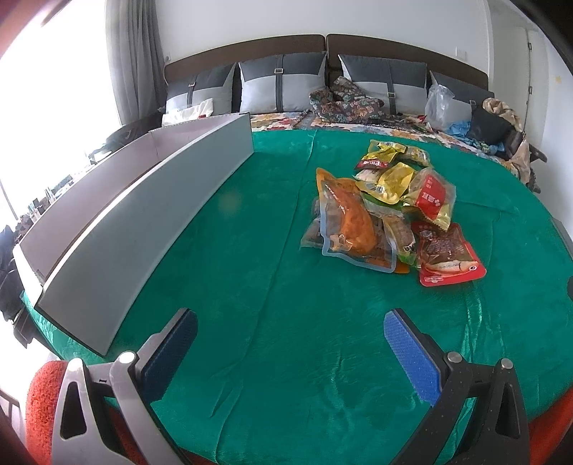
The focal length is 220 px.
Of the long grey open box near (143, 200) and the surface at (172, 105), the more remote from the camera is the surface at (172, 105).
For the surface at (321, 412) versus the green cloth near (251, 286), closer to the camera is the surface at (321, 412).
From the lens, the surface at (423, 151) is about 425 mm away.
Comparing the red packet near (448, 258) with the surface at (275, 137), the object at greater depth is the surface at (275, 137).
The surface at (390, 182) sits 310 mm from the camera.
